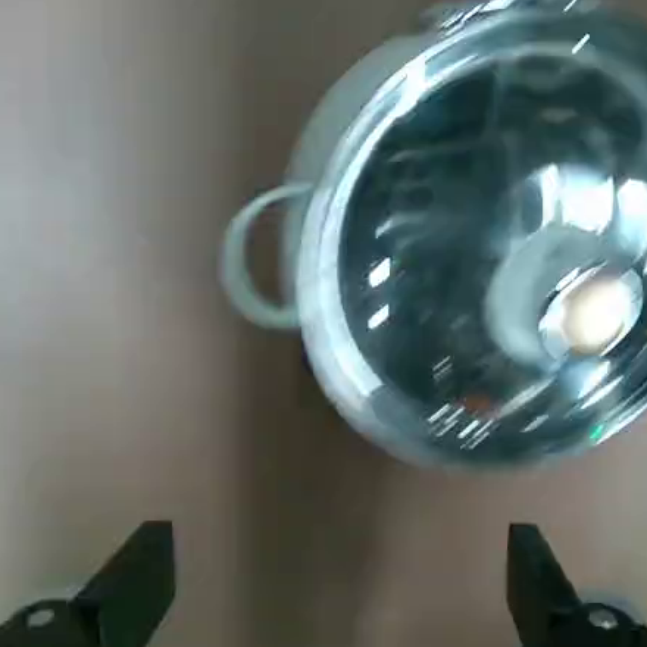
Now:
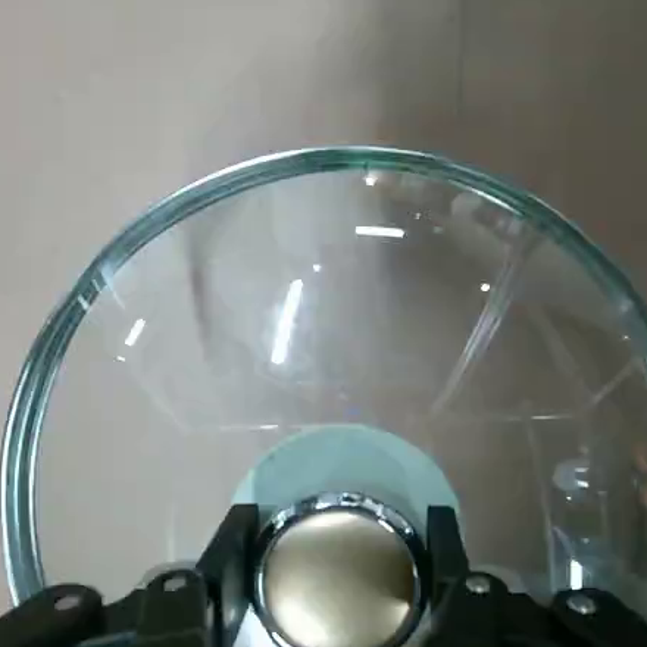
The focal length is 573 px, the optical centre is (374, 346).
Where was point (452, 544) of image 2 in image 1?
on the gripper
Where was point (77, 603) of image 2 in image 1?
on the gripper
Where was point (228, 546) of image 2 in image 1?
on the gripper
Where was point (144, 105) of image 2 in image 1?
out of view
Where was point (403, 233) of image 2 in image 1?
out of view
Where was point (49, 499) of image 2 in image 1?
out of view
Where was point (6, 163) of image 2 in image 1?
out of view
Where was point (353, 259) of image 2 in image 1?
out of view
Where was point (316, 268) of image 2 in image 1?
out of view
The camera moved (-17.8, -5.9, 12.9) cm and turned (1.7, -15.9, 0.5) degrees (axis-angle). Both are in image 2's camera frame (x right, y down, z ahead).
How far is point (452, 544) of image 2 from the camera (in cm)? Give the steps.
In image 1: it moves with the camera, so can't triangulate
Depth ~ 12.4 cm
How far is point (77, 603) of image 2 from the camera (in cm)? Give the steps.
In image 1: it moves with the camera, so can't triangulate
Depth ~ 10.0 cm
